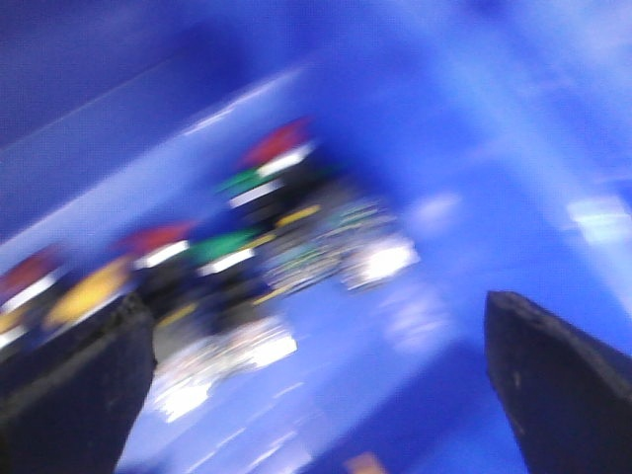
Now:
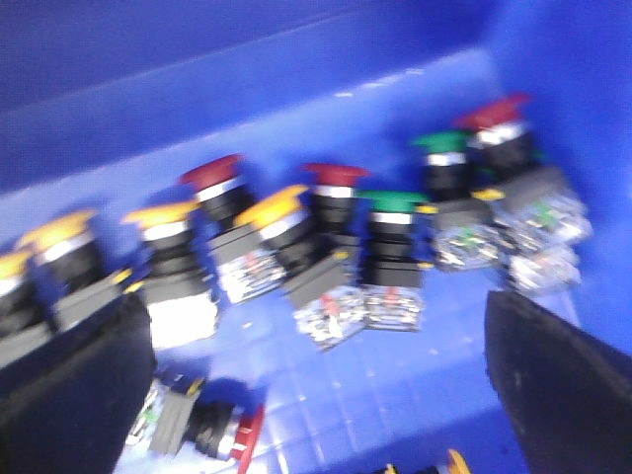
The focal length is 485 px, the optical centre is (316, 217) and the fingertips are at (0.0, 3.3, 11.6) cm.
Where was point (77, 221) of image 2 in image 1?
out of view
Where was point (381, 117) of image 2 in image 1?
[192, 167]
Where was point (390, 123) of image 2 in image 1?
[201, 172]
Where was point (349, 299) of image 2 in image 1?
[207, 349]
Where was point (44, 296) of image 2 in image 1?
out of view
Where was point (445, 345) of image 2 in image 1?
[331, 351]
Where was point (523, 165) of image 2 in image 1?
[316, 181]
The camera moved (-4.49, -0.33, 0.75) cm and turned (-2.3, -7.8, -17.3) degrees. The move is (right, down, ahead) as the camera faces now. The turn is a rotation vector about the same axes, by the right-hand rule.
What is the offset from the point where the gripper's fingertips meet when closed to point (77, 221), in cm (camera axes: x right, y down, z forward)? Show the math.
In image 1: out of view, so can't triangulate
Depth by eye ~ 25.5 cm
Right of the camera ~ -12.4 cm
Down from the camera ~ 0.2 cm
Offset = (right, down, depth) - fingertips = (-12.4, 0.2, 25.5) - (0.0, 3.3, 11.6) = (-12.4, -3.1, 13.9) cm
Between the fingers? no
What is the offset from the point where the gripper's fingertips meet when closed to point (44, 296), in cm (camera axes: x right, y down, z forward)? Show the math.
In image 1: out of view, so can't triangulate
Depth by eye ~ 26.6 cm
Right of the camera ~ -14.7 cm
Down from the camera ~ 4.3 cm
Offset = (right, down, depth) - fingertips = (-14.7, 4.3, 26.6) - (0.0, 3.3, 11.6) = (-14.7, 1.0, 15.0) cm
Between the fingers? no
